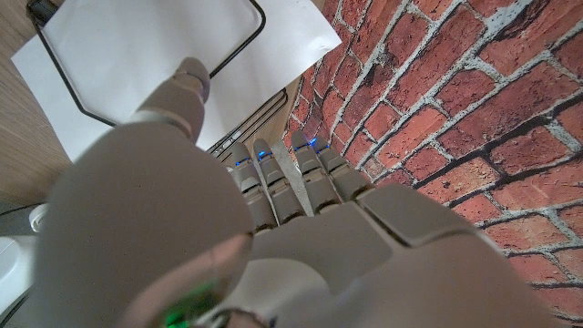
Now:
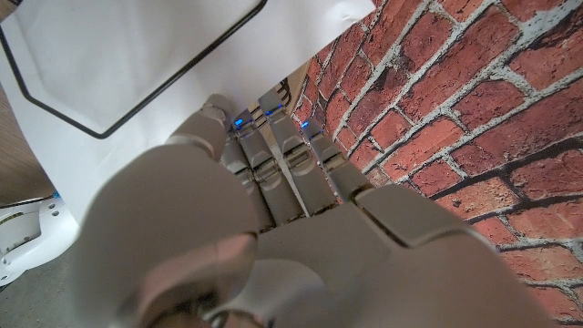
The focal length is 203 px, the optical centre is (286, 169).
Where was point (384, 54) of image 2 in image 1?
[371, 52]
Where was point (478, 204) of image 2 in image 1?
[465, 183]
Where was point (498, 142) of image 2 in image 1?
[477, 125]
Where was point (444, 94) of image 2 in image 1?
[426, 85]
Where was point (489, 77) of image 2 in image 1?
[464, 68]
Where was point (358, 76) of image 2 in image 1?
[349, 73]
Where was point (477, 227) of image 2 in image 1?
[466, 205]
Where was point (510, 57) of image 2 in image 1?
[479, 49]
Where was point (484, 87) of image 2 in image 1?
[460, 76]
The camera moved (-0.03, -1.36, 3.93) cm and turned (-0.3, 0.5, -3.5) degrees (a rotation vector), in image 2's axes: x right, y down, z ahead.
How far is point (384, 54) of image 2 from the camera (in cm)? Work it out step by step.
Same point in image 1: (371, 52)
Lens distortion: small, but non-square pixels can throw off triangulation
Depth by eye: about 42.2 cm
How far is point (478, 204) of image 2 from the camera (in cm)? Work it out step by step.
Same point in image 1: (465, 183)
Lens distortion: small
With the camera's turn undone = (465, 183) rotated by (0.3, -0.5, 3.5) degrees = (461, 193)
Disparity in x = 461 - 478 = -17 px
Pixels from centre = 461 - 286 = 175 px
Depth = (focal length * move right - pixels from centre * move ahead) / disparity = (203 * (-0.03) - 175 * 3.93) / (-17) = (-6.09 - 687.75) / (-17) = -693.84 / (-17) = 40.8 cm
